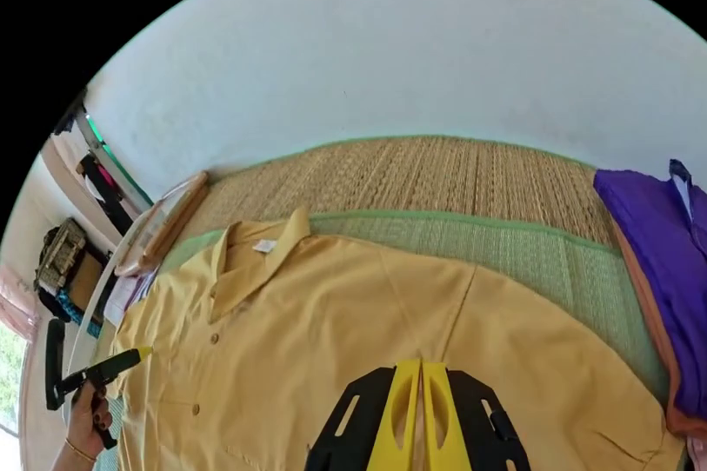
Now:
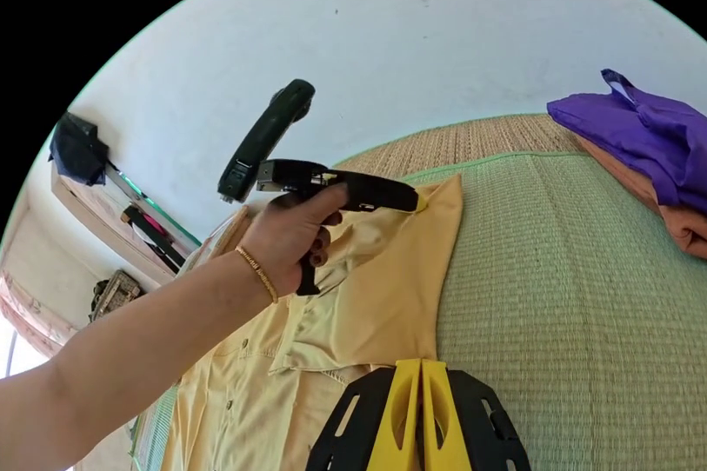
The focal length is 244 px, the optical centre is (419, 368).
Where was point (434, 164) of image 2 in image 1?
[447, 203]
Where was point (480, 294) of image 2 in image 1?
hidden
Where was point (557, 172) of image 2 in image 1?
[588, 279]
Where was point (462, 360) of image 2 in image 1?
out of view
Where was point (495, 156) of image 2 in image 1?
[523, 223]
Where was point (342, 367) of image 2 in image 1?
out of view
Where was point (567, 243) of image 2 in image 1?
[575, 403]
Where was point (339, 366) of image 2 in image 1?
out of view
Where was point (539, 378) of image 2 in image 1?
out of view
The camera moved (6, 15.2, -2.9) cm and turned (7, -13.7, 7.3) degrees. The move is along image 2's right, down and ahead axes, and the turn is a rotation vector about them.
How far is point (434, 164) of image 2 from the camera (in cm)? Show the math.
In image 1: (447, 203)
Lens distortion: too large to triangulate
Depth: about 34.1 cm
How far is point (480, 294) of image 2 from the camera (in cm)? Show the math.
In image 1: hidden, so can't triangulate
Depth: about 20.6 cm
